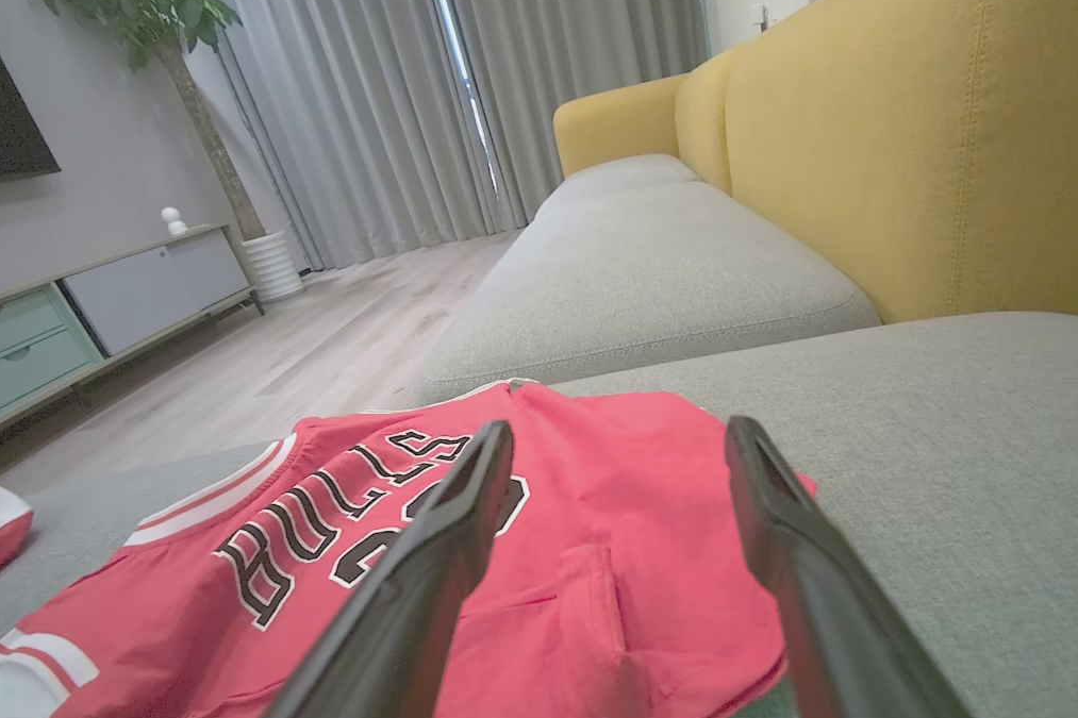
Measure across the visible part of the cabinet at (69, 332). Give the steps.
Real span ~ 35.8 cm
Endpoints: (42, 280), (92, 375)
Span in the image = sqrt((92 - 42)**2 + (375 - 280)**2) = 107 px
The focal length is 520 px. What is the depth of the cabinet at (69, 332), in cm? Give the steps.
Distance = focal length * real span / span in the image = 520 * 35.8 / 107 = 174.0 cm
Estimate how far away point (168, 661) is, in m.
0.203
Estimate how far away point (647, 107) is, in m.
2.482
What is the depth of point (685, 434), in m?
0.271
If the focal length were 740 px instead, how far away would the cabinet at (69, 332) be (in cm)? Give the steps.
Distance = focal length * real span / span in the image = 740 * 35.8 / 107 = 247.6 cm
